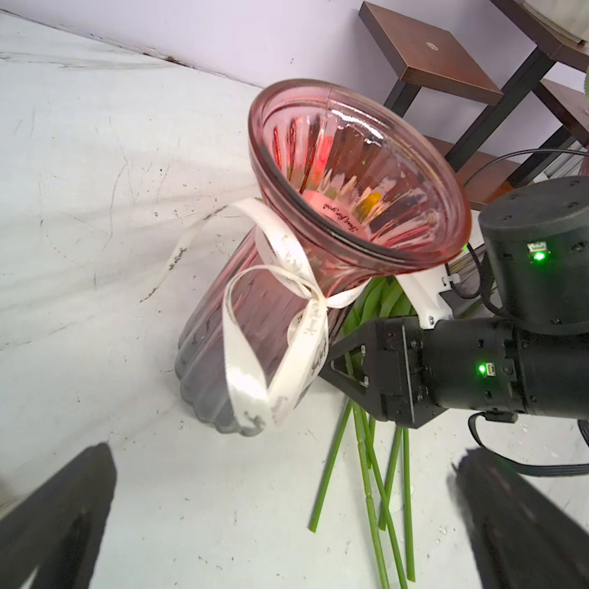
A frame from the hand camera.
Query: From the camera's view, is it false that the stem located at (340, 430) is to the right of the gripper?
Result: no
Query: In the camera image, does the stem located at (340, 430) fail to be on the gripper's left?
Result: yes
